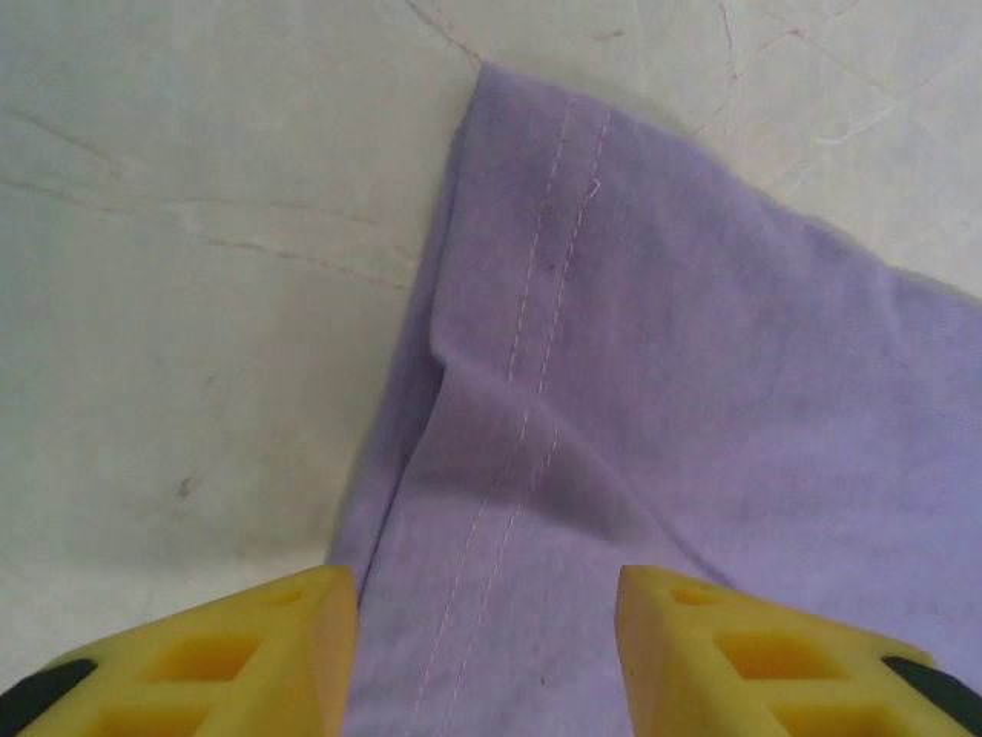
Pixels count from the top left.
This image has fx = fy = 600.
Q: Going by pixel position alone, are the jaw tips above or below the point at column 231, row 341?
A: Below.
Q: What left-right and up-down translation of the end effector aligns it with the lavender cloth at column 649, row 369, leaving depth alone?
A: Right by 3.0 cm, up by 2.4 cm.
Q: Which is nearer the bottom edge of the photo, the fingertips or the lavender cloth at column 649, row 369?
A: The fingertips.
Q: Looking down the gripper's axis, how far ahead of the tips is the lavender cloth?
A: 3.1 cm.
